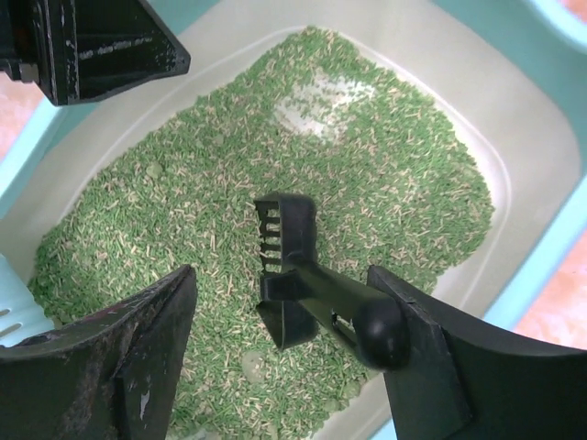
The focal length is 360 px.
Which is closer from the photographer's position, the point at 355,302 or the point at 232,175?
the point at 355,302

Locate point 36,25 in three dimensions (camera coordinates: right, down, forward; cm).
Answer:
(-10.6, -8.2, 14.7)

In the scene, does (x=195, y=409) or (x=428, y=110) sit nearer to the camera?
(x=195, y=409)

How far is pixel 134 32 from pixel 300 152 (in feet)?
0.622

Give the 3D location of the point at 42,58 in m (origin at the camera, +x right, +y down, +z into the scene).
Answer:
(-0.108, -0.071, 0.153)

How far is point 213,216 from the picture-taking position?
1.017 ft

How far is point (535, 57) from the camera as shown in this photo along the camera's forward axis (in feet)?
0.783

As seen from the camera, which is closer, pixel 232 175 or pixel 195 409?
pixel 195 409

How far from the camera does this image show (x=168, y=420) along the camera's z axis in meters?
0.112

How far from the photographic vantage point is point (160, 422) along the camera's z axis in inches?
4.12

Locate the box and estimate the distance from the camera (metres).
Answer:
(514, 137), 0.305 metres

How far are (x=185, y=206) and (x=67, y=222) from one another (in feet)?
0.330

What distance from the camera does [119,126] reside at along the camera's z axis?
304mm

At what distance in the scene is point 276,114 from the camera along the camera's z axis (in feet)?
1.185

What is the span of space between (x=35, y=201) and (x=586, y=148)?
0.398 meters

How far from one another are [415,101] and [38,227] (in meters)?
0.355

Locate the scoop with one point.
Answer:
(293, 276)

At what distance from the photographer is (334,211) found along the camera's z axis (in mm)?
318

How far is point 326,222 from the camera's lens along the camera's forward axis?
31.3cm
